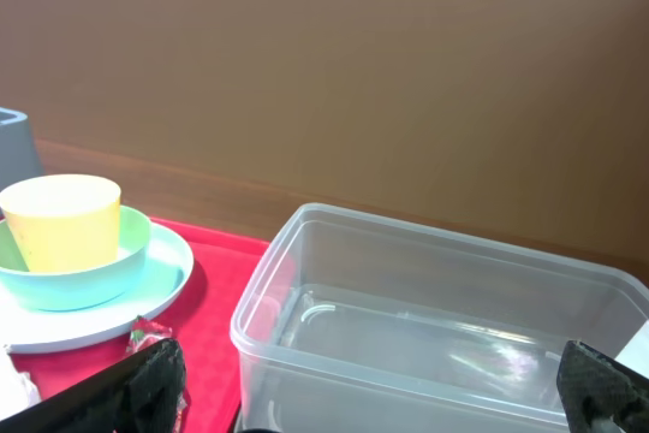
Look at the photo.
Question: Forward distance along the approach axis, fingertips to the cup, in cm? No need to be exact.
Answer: 19 centimeters

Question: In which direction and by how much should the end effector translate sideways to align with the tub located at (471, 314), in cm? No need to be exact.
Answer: right: 10 centimeters

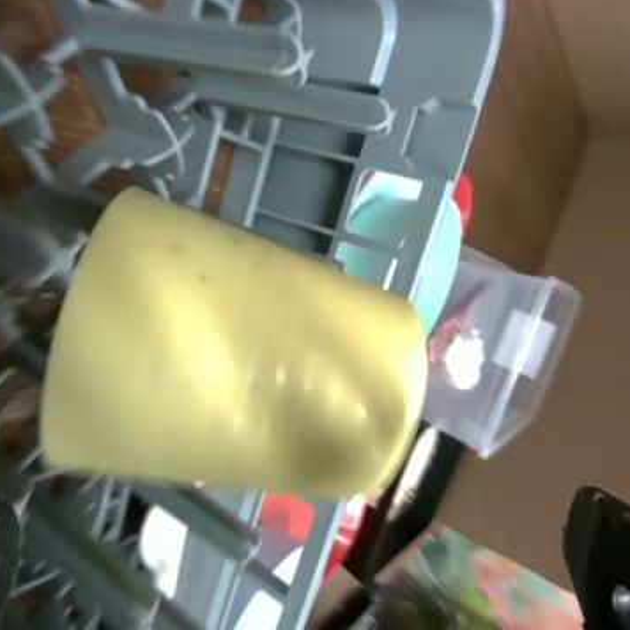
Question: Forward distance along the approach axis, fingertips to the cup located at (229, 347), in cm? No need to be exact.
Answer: 4 centimeters

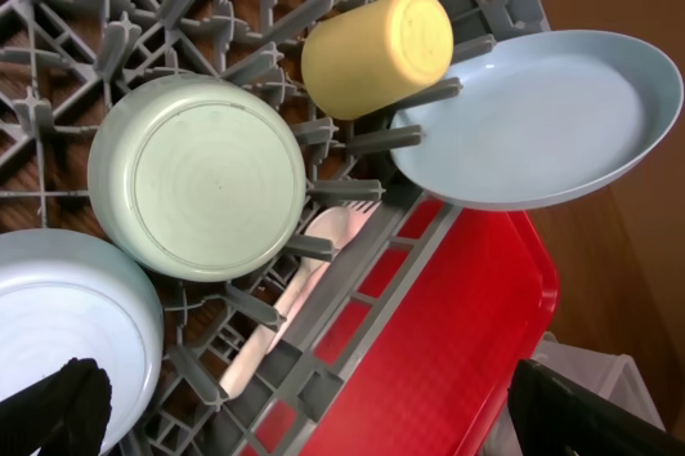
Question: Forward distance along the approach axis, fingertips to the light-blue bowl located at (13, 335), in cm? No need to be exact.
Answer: 6 centimeters

